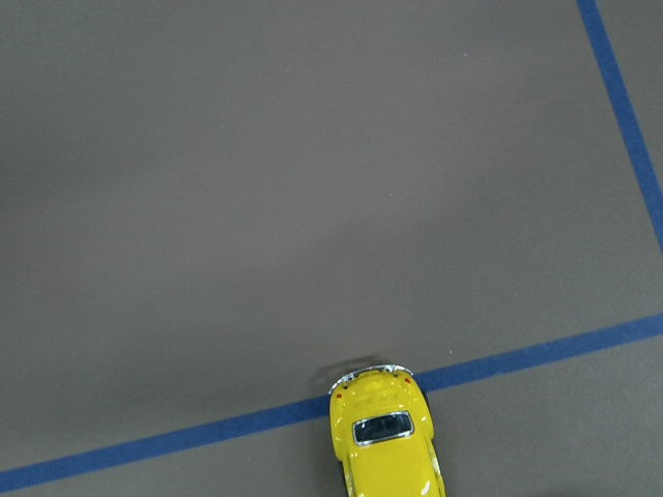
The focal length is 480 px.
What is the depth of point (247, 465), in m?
0.239
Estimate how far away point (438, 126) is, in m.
0.257
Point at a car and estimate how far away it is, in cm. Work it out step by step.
Location: (383, 432)
Endpoints: (332, 445), (433, 426)
Apparent size = √((433 - 332)² + (445 - 426)²) = 103 px
Actual size ≈ 4.7 cm
Depth = focal length · actual size / apparent size = 480 · 4.7 / 103 = 21.9 cm
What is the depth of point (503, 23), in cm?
26.2
